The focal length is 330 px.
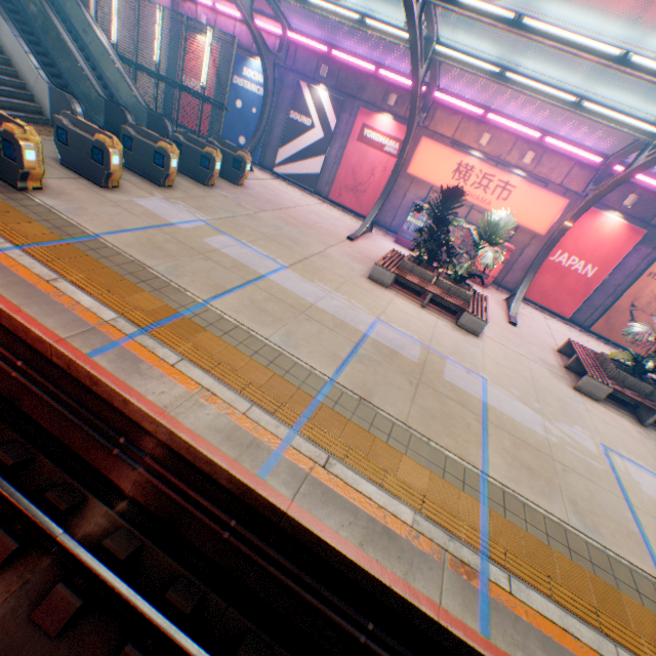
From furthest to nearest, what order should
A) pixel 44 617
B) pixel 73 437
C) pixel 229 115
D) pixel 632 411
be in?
pixel 229 115 → pixel 632 411 → pixel 73 437 → pixel 44 617

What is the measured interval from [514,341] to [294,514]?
994 centimetres

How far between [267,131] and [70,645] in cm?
1970

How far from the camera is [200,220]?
980cm

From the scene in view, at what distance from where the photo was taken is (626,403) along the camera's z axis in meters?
9.97

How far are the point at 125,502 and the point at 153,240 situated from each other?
5766mm

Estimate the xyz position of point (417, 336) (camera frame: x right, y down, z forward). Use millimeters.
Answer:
(2410, 234, 8812)

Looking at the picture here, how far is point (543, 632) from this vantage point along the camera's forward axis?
387 cm

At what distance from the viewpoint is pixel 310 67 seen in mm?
15500

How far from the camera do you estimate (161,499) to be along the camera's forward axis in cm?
451

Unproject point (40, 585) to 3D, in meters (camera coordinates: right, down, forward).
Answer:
(-3.14, 2.82, 3.58)

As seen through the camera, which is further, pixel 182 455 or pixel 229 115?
pixel 229 115

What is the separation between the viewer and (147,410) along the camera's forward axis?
4.33 m

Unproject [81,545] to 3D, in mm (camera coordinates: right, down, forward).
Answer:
(-2767, 2445, 3682)

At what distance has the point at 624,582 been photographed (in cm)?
484

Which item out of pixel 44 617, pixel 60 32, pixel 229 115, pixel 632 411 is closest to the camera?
pixel 44 617

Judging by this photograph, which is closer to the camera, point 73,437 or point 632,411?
point 73,437

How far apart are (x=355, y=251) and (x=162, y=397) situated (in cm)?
969

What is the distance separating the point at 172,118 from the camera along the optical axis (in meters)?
19.3

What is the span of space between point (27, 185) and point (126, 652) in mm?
9259

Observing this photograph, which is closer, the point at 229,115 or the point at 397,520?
the point at 397,520

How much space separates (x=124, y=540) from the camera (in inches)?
160

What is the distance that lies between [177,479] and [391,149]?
15910 mm
